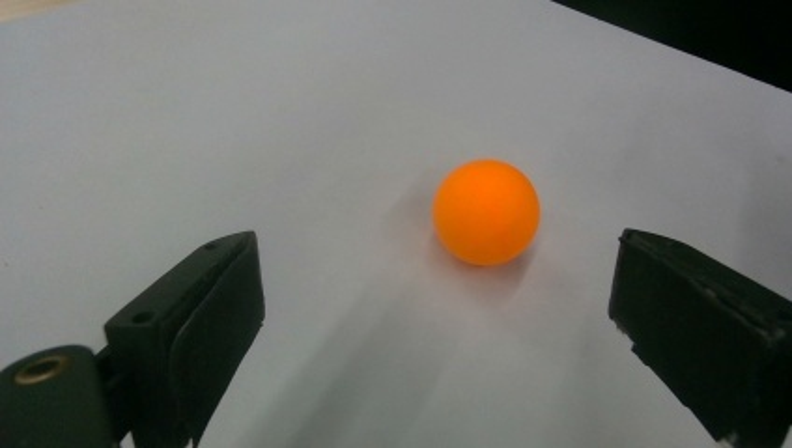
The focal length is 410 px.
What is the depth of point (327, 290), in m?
0.150
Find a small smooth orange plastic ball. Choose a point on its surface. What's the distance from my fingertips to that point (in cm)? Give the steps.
Where the fingertips would meet: pixel (430, 251), depth ~ 11.4 cm
Small smooth orange plastic ball: pixel (484, 211), depth ~ 13.8 cm
Forward = object depth - fingertip depth = 13.8 - 11.4 = 2.4 cm
Right of the fingertips ~ 2.0 cm
Down from the fingertips ~ -1.2 cm
Straight-line distance = sqrt(forward**2 + right**2 + down**2) = sqrt(2.4**2 + 2.0**2 + (-1.2)**2) = 3.3 cm
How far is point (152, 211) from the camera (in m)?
0.162
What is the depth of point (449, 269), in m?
0.162
